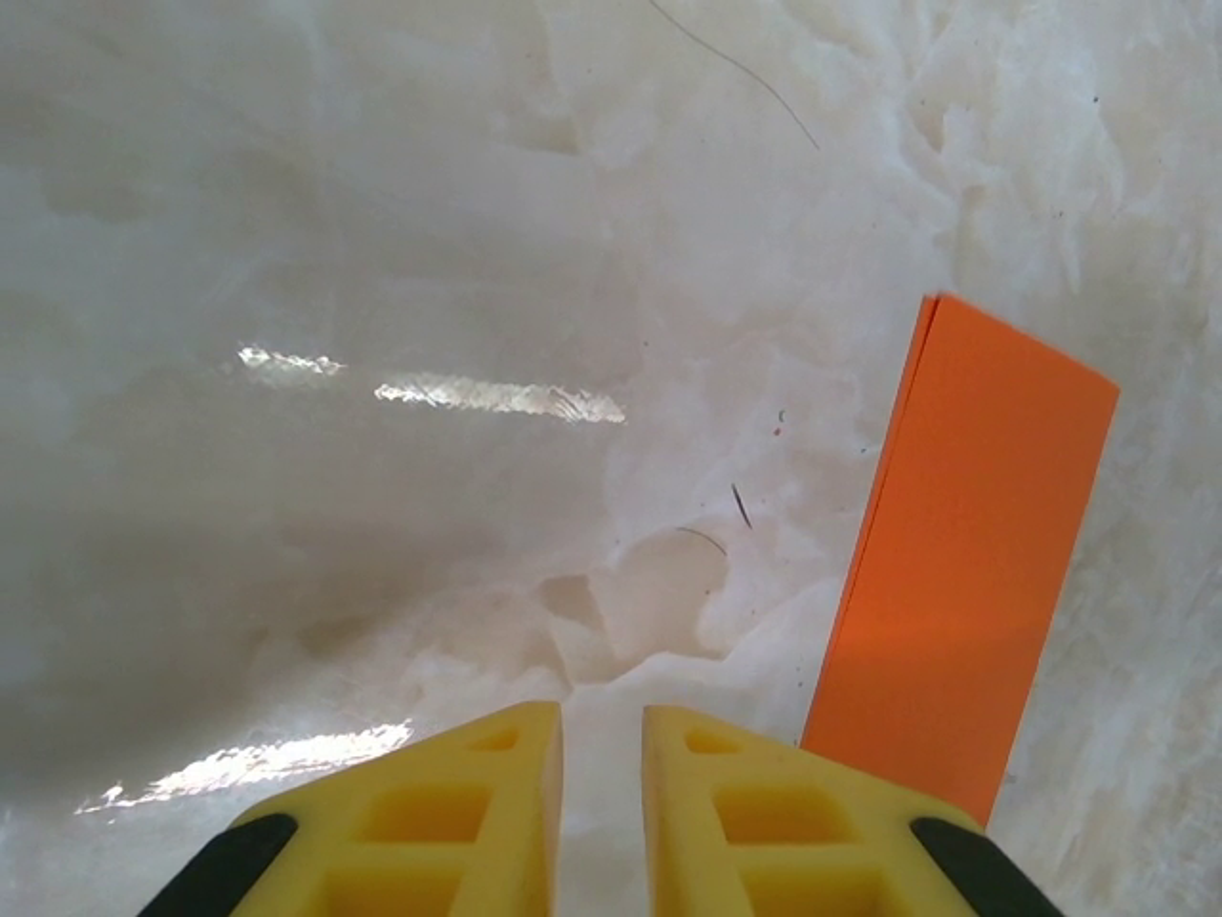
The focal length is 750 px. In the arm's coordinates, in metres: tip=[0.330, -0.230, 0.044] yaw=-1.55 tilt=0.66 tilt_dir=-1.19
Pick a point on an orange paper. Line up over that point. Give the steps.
Orange paper: at (999, 421)
Spot straight below the gripper: (494, 649)
Error right in the picture ≈ 0.136 m
Error up in the picture ≈ 0.023 m
Picture right, in the arm's axes = (cos(yaw), sin(yaw)) = (cos(-1.55), sin(-1.55)) = (0.021, -1.000)
Picture up, in the arm's axes = (-sin(yaw), cos(yaw)) = (1.000, 0.021)
Move = error right · picture right + error up · picture up = 0.136 · (0.021, -1.000) + 0.023 · (1.000, 0.021) = (0.026, -0.136) m
New position = tip + move = (0.330, -0.230) + (0.026, -0.136) = (0.356, -0.366) m
Length of the move = √(0.026² + (-0.136)²) = 0.138 m
Lined up already (within 0.02 m)? 0.138 ≥ 0.02, so no
